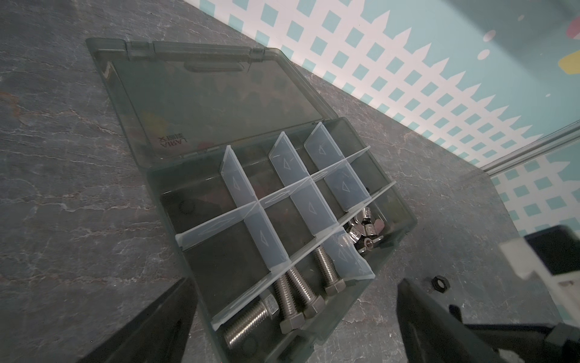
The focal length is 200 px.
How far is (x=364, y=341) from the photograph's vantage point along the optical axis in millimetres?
238

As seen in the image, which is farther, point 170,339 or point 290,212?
point 290,212

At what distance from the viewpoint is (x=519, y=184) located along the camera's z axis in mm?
643

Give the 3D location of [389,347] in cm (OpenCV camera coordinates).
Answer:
(11.7, 19.8, 24.9)

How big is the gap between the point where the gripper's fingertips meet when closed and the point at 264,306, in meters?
0.116

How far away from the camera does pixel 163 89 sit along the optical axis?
271 millimetres

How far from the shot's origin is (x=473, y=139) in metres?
0.635

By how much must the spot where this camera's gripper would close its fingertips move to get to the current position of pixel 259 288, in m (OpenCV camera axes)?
(-0.028, 0.037, 0.075)

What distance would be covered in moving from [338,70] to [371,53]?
3.13 inches

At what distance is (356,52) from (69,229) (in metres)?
0.542

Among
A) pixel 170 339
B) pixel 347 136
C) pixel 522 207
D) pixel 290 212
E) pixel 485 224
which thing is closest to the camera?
pixel 170 339

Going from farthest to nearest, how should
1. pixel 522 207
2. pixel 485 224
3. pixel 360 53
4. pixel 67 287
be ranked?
pixel 522 207
pixel 485 224
pixel 360 53
pixel 67 287

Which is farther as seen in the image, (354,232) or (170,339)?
(354,232)

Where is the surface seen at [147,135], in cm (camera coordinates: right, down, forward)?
(-15.8, -4.0, 21.9)

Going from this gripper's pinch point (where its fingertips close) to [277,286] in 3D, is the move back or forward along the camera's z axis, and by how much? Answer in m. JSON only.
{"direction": "forward", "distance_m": 0.116}

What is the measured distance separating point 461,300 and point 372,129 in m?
0.340

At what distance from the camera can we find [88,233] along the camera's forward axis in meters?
0.175

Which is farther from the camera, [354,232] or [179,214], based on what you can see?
[354,232]

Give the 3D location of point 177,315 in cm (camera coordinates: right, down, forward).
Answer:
(-4.7, 5.3, 8.1)

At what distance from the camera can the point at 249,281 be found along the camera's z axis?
0.691 feet

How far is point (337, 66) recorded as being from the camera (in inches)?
19.51

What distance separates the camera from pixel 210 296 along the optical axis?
19.1 cm

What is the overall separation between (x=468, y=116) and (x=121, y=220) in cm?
78.4

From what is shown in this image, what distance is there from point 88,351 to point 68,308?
3.3cm

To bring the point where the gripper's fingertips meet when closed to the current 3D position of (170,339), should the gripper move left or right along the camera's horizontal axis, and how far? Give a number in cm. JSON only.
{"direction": "left", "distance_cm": 4.7}

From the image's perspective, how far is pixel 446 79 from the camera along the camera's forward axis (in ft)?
1.642
